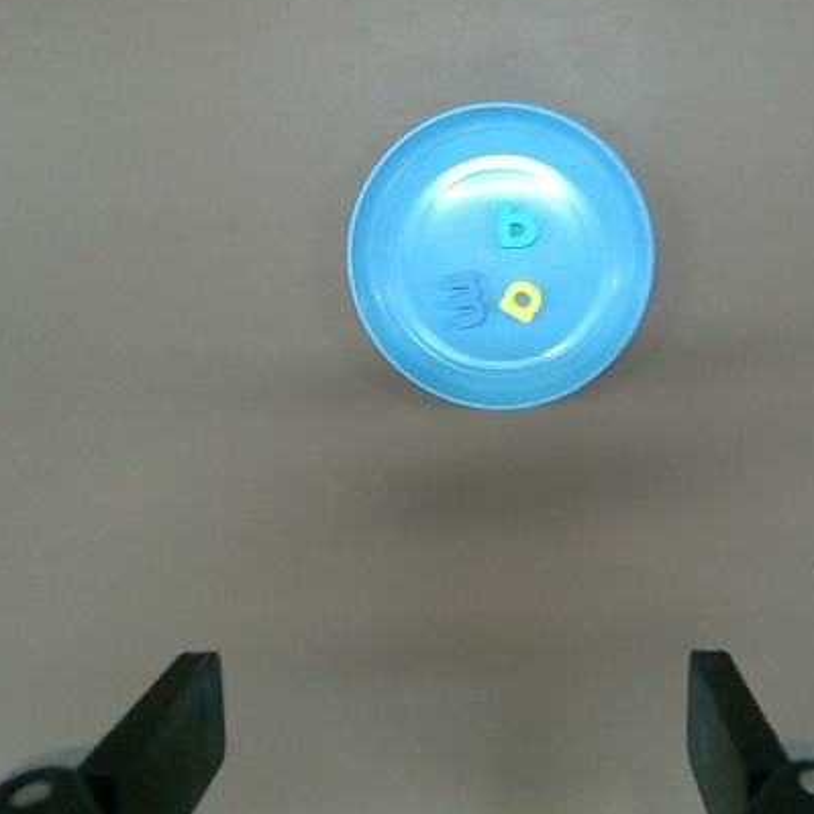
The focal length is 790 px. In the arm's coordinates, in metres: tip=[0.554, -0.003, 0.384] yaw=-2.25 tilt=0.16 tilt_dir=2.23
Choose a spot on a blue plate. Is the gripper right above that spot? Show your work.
Blue plate: at (421, 221)
Going straight down, the gripper lands at: (512, 325)
Error right in the picture ~ -0.059 m
Error up in the picture ~ 0.070 m
Picture right, in the arm's axes = (cos(yaw), sin(yaw)) = (cos(-2.25), sin(-2.25)) = (-0.628, -0.778)
Picture up, in the arm's axes = (-sin(yaw), cos(yaw)) = (0.778, -0.628)
Move = error right * picture right + error up * picture up = -0.059 * (-0.628, -0.778) + 0.070 * (0.778, -0.628) = (0.092, 0.002) m
Target = tip + move = (0.554, -0.003) + (0.092, 0.002) = (0.646, -0.001) m
Length of the move = sqrt(0.092**2 + 0.002**2) = 0.092 m
Lined up (within 0.02 m)? 0.092 >= 0.02, so no
